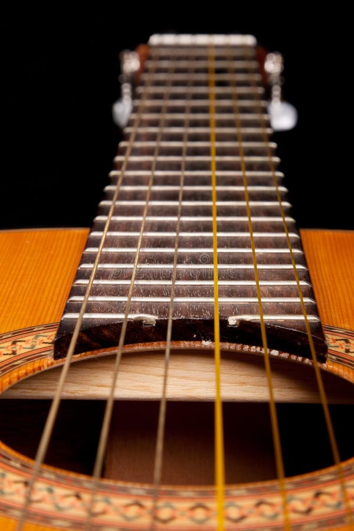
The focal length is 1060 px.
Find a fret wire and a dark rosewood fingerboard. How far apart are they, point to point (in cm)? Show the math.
Fret wire: pixel (189, 282), depth ≈ 31.0 cm
Dark rosewood fingerboard: pixel (190, 220), depth ≈ 34.2 cm
Difference across the image ≈ 1.9 cm
Depth difference = 34.2 - 31.0 = 3.2 cm
Straight-line distance = sqrt(difference across the image^2 + depth difference^2) = sqrt(1.9^2 + 3.2^2) = 3.7 cm
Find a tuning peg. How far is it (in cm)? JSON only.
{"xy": [275, 102], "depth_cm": 48.0}
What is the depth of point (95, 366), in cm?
31.1
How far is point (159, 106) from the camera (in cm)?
42.6
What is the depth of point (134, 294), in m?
0.306
